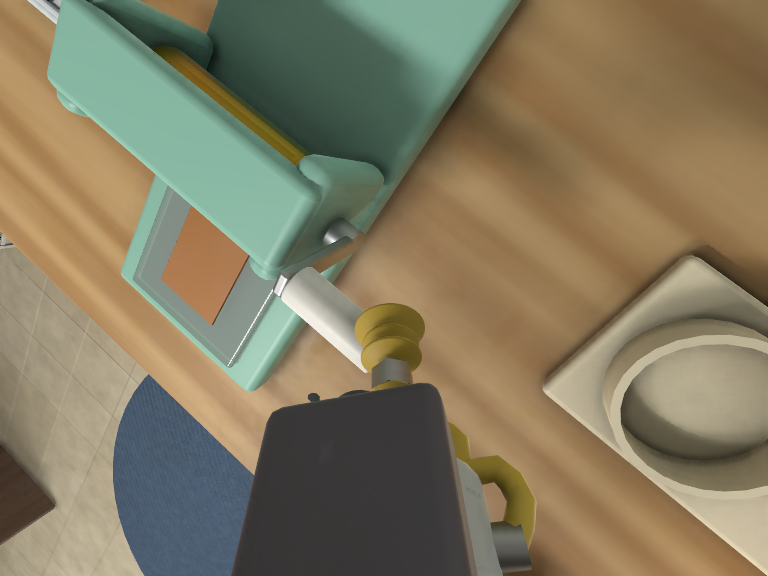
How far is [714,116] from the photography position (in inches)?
7.94

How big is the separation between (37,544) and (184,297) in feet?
11.386

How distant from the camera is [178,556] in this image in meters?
1.954

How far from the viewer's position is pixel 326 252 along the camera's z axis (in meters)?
0.183

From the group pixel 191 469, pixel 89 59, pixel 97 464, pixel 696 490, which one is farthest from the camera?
pixel 97 464

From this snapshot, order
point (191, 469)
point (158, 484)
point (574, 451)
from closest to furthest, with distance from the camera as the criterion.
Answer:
point (574, 451) < point (191, 469) < point (158, 484)

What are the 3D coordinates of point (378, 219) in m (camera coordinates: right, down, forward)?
(-0.004, -0.050, 0.280)

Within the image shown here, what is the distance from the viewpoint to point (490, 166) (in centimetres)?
24.5

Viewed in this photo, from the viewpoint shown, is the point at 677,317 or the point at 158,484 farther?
the point at 158,484

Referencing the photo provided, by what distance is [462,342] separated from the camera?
0.920ft

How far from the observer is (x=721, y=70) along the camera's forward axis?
0.196 metres

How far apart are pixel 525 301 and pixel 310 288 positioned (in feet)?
0.528

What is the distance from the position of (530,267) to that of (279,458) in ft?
0.741

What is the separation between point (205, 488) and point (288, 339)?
6.043 ft

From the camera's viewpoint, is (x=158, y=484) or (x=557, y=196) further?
(x=158, y=484)

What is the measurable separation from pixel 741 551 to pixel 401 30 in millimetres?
376

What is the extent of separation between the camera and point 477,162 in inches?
9.73

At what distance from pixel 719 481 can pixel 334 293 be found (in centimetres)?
24.1

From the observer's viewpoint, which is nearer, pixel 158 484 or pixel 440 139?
pixel 440 139

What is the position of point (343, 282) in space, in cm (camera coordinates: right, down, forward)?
(-3.2, -0.4, 30.3)

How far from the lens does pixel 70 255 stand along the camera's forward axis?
410 millimetres

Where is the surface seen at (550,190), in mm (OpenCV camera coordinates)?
(104, -61, 237)

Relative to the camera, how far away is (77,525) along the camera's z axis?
2.246 meters
